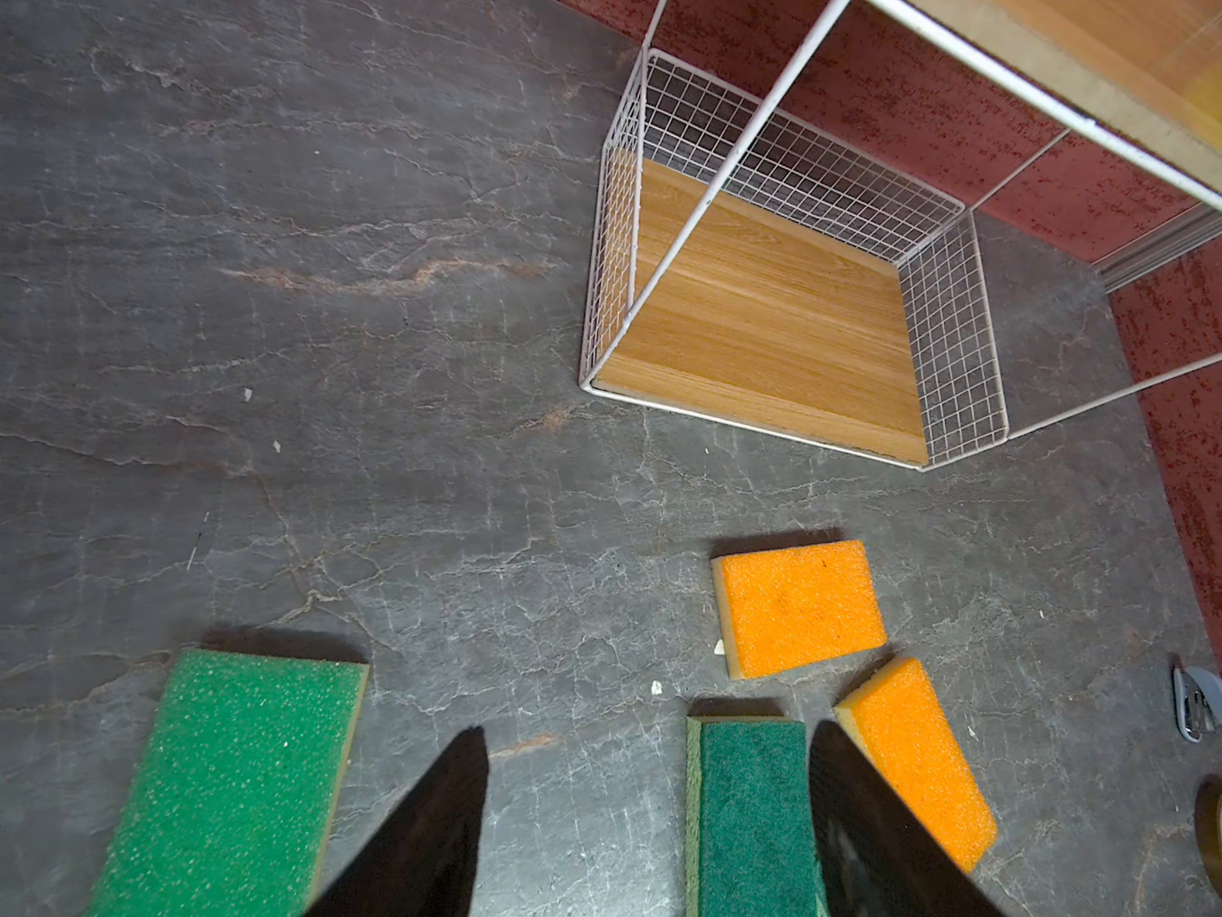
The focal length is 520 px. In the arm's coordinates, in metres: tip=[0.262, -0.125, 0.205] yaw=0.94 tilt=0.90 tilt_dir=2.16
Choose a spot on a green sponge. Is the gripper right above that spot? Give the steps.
Green sponge: pixel (226, 817)
Spot straight below the gripper: (490, 700)
Offset right in the picture ≈ -0.098 m
Offset up in the picture ≈ -0.036 m
Picture right, in the arm's axes = (cos(yaw), sin(yaw)) = (cos(0.94), sin(0.94)) = (0.590, 0.808)
Picture up, in the arm's axes = (-sin(yaw), cos(yaw)) = (-0.808, 0.590)
Move = offset right * picture right + offset up * picture up = -0.098 * (0.590, 0.808) + (-0.036) * (-0.808, 0.590) = (-0.029, -0.100) m
Target = tip + move = (0.262, -0.125) + (-0.029, -0.100) = (0.233, -0.225) m
Length of the move = sqrt((-0.029)^2 + (-0.100)^2) = 0.104 m
Lined up (within 0.02 m)? 0.104 >= 0.02, so no
